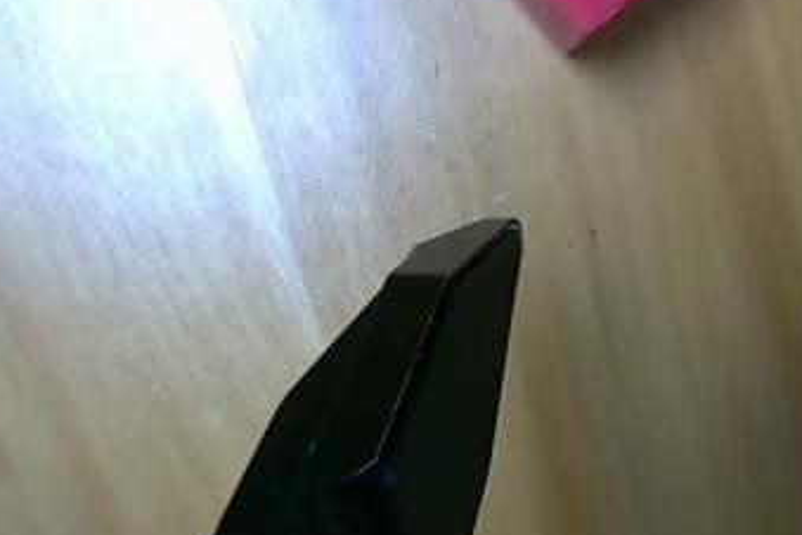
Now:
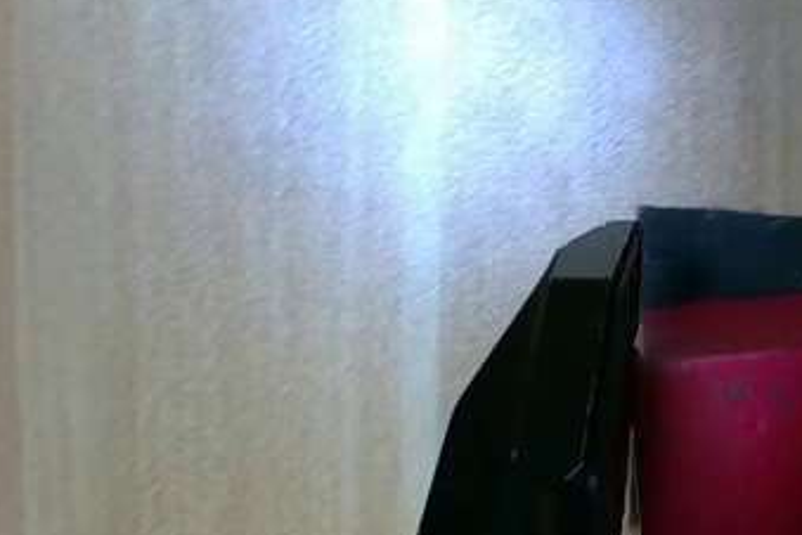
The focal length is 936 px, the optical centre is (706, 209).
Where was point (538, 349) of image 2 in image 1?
on the gripper
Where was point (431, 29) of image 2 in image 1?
out of view
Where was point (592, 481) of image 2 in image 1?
on the gripper
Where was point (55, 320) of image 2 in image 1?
out of view
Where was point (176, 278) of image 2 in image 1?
out of view
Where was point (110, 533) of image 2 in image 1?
out of view
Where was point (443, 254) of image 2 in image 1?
out of view
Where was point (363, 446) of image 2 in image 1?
out of view
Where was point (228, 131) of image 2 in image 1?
out of view
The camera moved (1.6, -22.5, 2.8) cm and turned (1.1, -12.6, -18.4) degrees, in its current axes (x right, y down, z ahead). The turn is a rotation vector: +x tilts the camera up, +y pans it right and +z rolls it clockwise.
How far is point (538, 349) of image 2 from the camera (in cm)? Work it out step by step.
Same point in image 1: it moves with the camera, so can't triangulate
Estimated depth: about 9.6 cm
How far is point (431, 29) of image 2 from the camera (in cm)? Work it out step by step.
Same point in image 1: out of view, so can't triangulate
Estimated depth: about 14.7 cm
